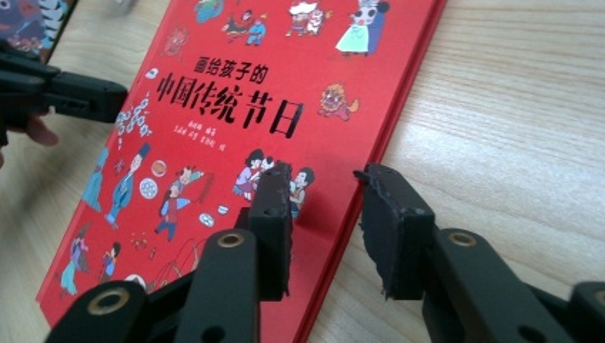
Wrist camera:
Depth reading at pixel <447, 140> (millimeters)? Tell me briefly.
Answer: Its depth is about 106 millimeters.
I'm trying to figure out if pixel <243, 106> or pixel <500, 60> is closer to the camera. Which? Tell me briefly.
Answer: Pixel <500, 60>.
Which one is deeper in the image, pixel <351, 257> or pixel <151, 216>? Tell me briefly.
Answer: Pixel <151, 216>, by depth.
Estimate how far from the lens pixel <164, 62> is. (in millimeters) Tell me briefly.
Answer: Depth: 194 millimeters.
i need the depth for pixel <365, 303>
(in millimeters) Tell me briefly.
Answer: Estimated at 105 millimeters.
